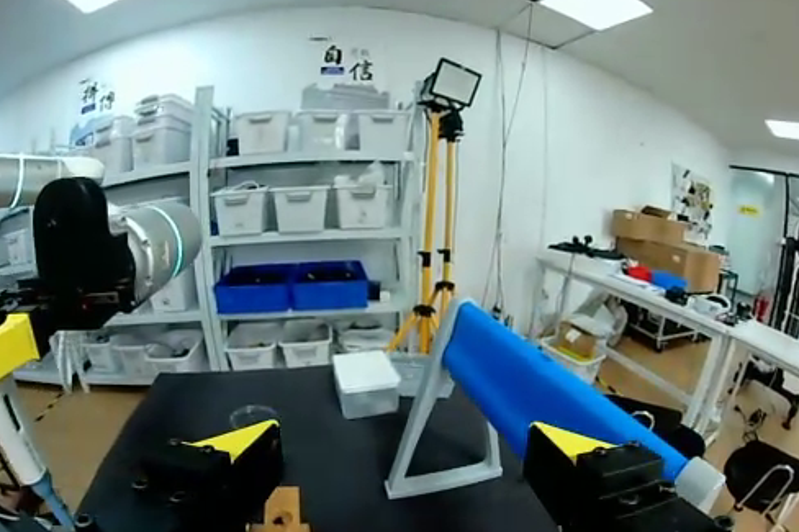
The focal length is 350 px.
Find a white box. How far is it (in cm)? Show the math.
Location: (364, 377)
Opposite edges: (336, 389), (399, 377)
Apparent size = √((399 - 336)² + (389 - 377)²) = 64 px
Physical size ≈ 11.1 cm
Depth = focal length × physical size / apparent size = 350 × 11.1 / 64 = 60.7 cm
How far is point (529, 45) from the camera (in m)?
2.18
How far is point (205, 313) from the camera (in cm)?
169.4
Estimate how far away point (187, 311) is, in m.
1.68
